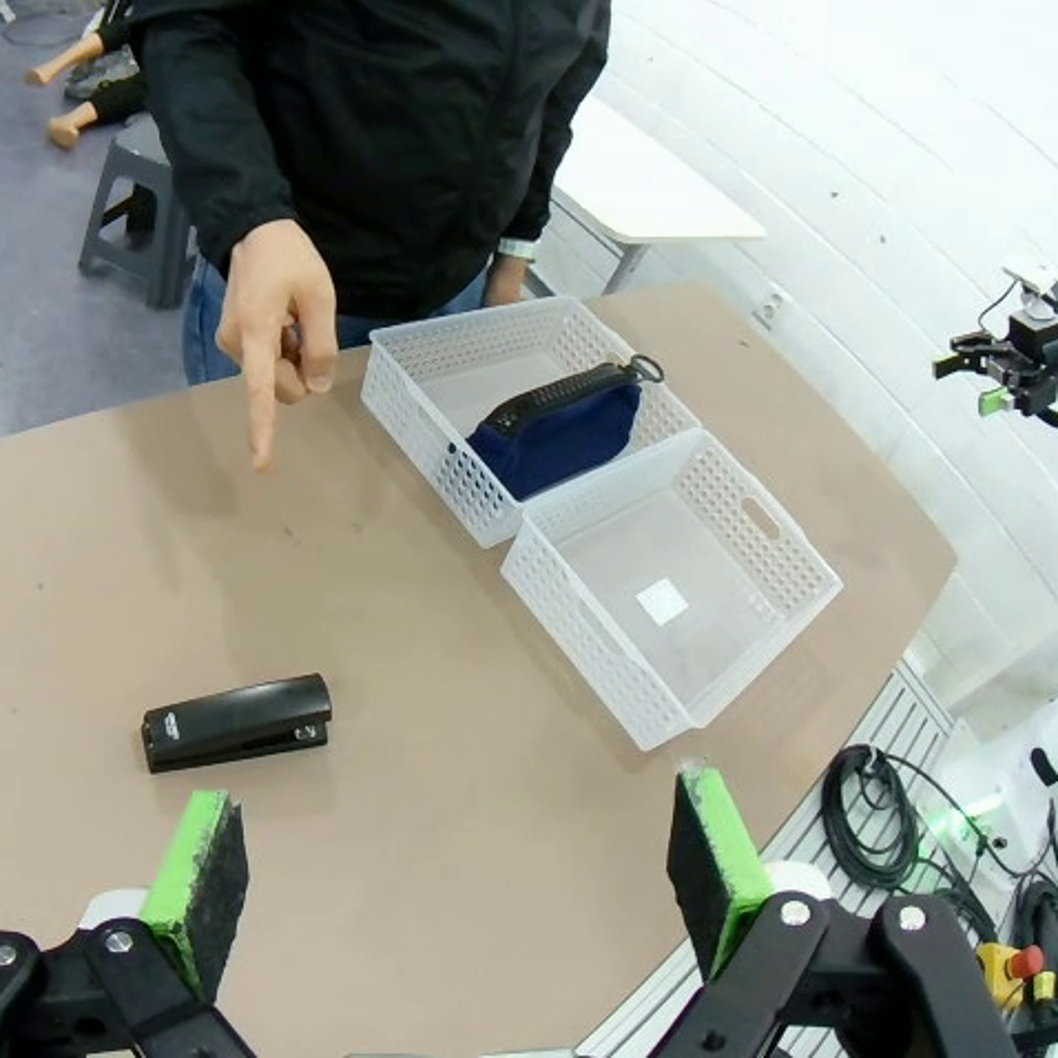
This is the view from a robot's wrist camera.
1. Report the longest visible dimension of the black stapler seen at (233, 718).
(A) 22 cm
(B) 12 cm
B
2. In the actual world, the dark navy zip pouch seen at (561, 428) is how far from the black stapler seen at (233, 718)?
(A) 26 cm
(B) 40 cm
B
